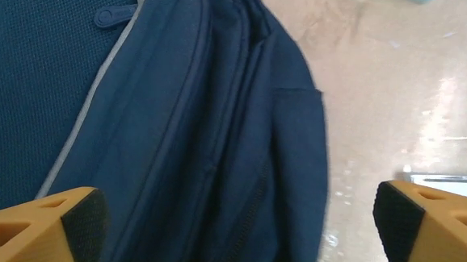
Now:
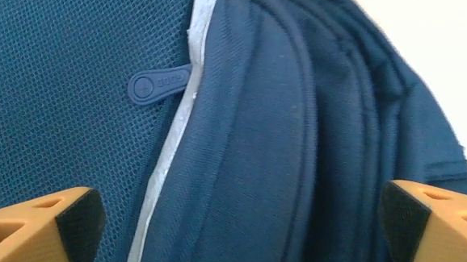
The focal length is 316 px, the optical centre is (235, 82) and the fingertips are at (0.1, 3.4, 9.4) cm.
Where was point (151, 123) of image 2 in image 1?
[106, 40]
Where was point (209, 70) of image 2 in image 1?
[146, 4]
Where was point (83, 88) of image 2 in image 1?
[63, 17]
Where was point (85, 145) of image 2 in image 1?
[59, 53]
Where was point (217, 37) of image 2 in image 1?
out of view
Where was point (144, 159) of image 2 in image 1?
[99, 61]
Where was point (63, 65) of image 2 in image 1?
[51, 2]
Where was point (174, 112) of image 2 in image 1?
[121, 32]
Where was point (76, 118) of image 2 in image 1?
[55, 36]
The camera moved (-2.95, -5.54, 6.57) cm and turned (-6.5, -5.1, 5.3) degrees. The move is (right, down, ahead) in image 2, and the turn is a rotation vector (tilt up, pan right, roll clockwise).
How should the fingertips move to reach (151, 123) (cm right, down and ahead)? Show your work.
In image 1: (106, 40)
Lens distortion: small
With the camera's turn undone = (106, 40) rotated by (6.5, 5.1, -5.3) degrees = (131, 16)
Parallax in y = 16 − 123 = -107 px
Pixels from centre = 16 − 82 = -66 px
Depth = (focal length × move down − pixels from centre × move ahead) ÷ parallax = (316 × (-5.54) − (-66) × 6.57) ÷ (-107) = (-1750.64 − (-433.62)) ÷ (-107) = -1317.02 ÷ (-107) = 12.3 cm
Right of the camera = (x − centre x) × depth ÷ focal length = (151 − 235) × 12.3 ÷ 316 = -3.3 cm
Down from the camera = (y − centre y) × depth ÷ focal length = (123 − 82) × 12.3 ÷ 316 = 1.6 cm
Offset = (right, down, depth) − fingertips = (-3.3, 1.6, 12.3) − (0.1, 3.4, 9.4) = (-3.4, -1.8, 2.9) cm
Between the fingers? no
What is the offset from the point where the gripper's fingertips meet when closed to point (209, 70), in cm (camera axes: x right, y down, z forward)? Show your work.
In image 1: (146, 4)
Lens distortion: small
With the camera's turn undone = (146, 4) rotated by (6.5, 5.1, -5.3) degrees = (165, -26)
Parallax in y = -26 − 70 = -96 px
Pixels from centre = -26 − 82 = -108 px
Depth = (focal length × move down − pixels from centre × move ahead) ÷ parallax = (316 × (-5.54) − (-108) × 6.57) ÷ (-96) = (-1750.64 − (-709.56)) ÷ (-96) = -1041.08 ÷ (-96) = 10.8 cm
Right of the camera = (x − centre x) × depth ÷ focal length = (209 − 235) × 10.8 ÷ 316 = -0.9 cm
Down from the camera = (y − centre y) × depth ÷ focal length = (70 − 82) × 10.8 ÷ 316 = -0.4 cm
Offset = (right, down, depth) − fingertips = (-0.9, -0.4, 10.8) − (0.1, 3.4, 9.4) = (-1.0, -3.8, 1.4) cm
Between the fingers? no
